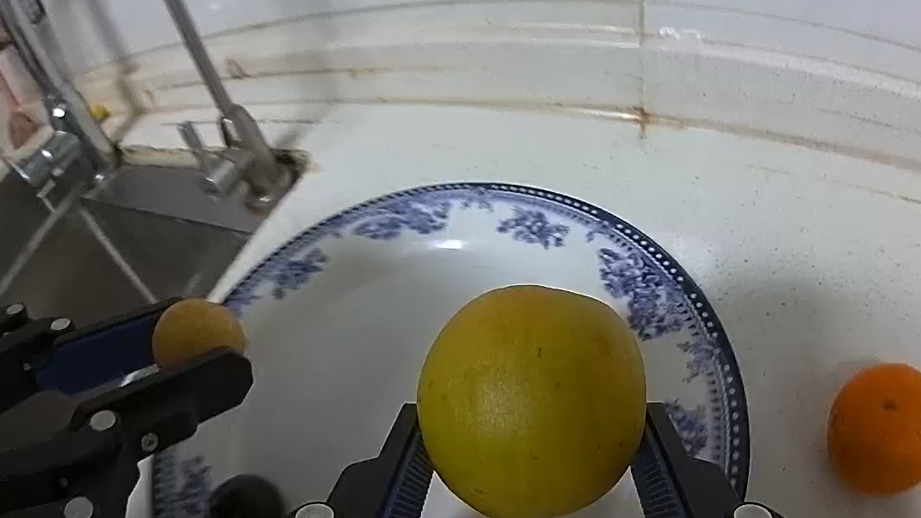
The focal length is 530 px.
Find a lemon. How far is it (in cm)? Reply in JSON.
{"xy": [531, 401], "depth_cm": 9.3}
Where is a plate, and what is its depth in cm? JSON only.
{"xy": [721, 379], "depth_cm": 15.8}
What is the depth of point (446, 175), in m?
0.264
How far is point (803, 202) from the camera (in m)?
0.221
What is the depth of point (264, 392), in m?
0.187
